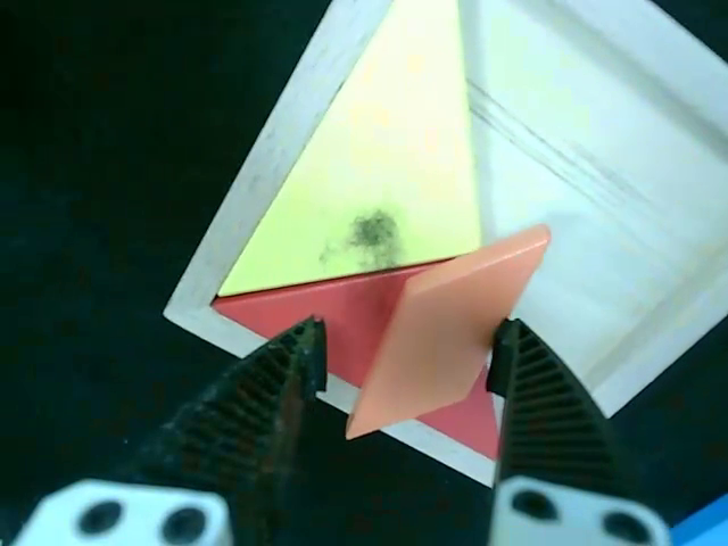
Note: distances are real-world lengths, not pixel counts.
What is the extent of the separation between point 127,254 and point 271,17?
0.07 m

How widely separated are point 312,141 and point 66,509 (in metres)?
0.09

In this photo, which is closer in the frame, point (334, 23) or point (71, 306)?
point (334, 23)

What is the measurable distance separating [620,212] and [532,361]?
0.162 feet

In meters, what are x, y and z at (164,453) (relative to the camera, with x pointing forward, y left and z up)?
(0.087, 0.032, -0.031)

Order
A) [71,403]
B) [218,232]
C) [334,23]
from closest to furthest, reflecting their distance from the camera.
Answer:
[334,23], [218,232], [71,403]

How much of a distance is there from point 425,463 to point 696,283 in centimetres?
9.5

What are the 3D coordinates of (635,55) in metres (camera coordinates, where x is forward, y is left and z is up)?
(0.115, -0.061, 0.047)

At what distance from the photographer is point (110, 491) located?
0.08m

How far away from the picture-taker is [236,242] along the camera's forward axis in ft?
0.44

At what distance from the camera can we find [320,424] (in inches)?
6.43

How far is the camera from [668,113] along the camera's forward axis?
121 mm

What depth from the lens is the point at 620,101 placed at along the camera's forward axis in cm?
12.0

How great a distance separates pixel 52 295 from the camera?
5.78 inches

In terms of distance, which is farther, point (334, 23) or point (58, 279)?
point (58, 279)

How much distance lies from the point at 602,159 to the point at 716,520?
5.10 inches

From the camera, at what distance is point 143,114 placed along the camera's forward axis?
12.5 cm

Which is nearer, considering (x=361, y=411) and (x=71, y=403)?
(x=361, y=411)

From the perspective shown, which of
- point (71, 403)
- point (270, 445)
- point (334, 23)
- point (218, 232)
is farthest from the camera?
point (71, 403)

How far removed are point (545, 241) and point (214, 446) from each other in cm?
8.6

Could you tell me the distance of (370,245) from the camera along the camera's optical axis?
13.3 cm

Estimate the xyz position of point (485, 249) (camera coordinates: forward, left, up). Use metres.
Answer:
(0.130, -0.032, 0.004)

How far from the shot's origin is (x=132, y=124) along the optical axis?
0.13 meters
